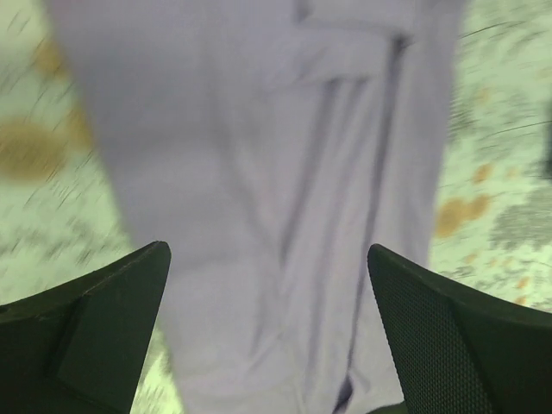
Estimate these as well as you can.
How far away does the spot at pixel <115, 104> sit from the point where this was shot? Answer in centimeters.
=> 19.9 centimeters from the camera.
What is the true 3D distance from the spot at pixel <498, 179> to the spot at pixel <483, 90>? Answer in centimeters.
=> 10.6 centimeters
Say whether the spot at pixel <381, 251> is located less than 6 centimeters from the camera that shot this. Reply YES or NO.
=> NO
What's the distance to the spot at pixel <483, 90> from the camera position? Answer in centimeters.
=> Maybe 30.6 centimeters.
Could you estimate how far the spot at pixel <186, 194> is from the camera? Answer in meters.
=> Its depth is about 0.234 meters.
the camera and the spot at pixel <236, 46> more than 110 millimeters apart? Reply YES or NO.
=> YES
